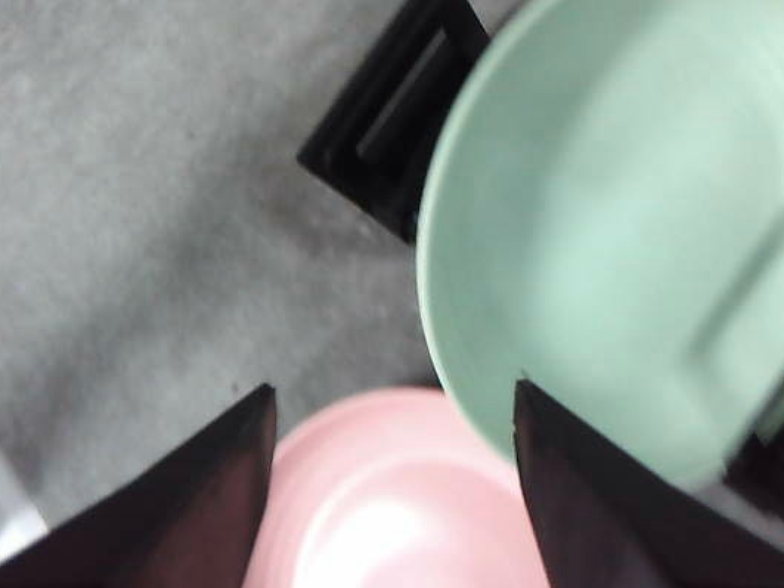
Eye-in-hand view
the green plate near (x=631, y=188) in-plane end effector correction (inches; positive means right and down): [3.6, 0.0]
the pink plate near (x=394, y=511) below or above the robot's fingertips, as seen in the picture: below
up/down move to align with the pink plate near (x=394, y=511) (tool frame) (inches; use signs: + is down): 6.9
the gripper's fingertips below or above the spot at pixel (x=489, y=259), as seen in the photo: below
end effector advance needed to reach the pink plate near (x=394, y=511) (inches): 6.3
